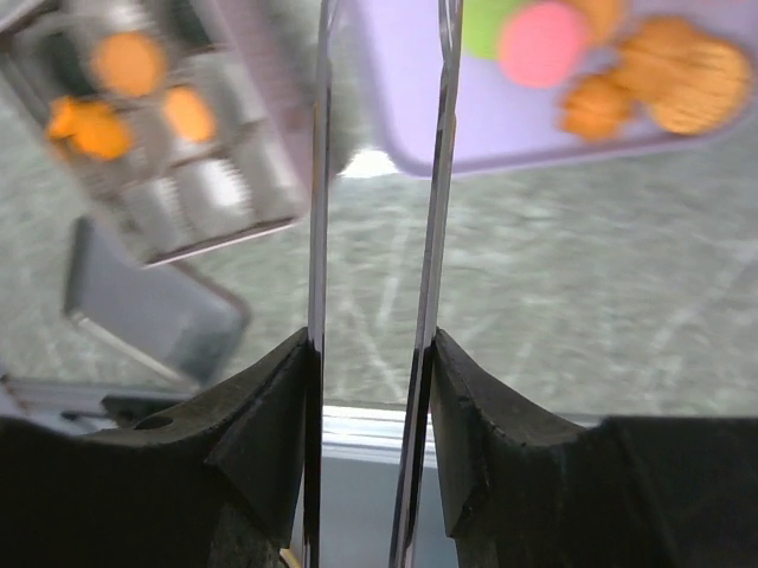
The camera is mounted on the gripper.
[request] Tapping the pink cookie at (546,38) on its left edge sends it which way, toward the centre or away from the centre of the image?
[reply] Away from the centre.
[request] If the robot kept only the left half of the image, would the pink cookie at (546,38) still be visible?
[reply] No.
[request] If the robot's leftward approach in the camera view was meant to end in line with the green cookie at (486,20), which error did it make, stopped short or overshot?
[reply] Overshot.
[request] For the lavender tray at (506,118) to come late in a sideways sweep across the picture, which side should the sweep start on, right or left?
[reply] Left.
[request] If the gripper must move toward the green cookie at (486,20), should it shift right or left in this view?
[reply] Right.
